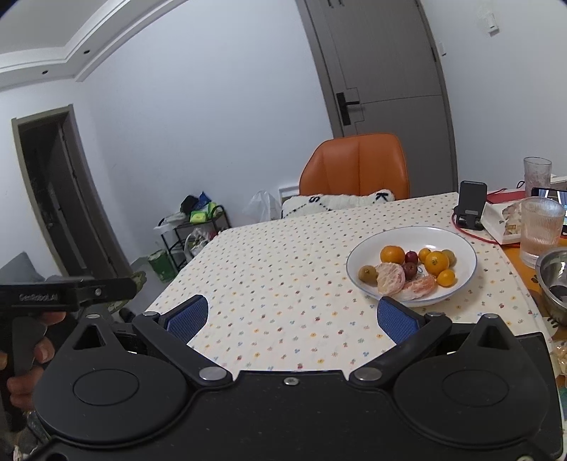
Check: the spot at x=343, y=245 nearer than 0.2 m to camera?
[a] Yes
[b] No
[b]
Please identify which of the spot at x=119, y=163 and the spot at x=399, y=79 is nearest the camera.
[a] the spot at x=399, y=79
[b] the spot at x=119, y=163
[a]
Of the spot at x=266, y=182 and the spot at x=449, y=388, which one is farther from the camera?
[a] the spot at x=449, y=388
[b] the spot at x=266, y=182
[b]
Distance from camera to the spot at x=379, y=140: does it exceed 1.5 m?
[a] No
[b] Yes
[a]
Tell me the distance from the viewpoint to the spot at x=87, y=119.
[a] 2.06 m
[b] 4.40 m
[a]
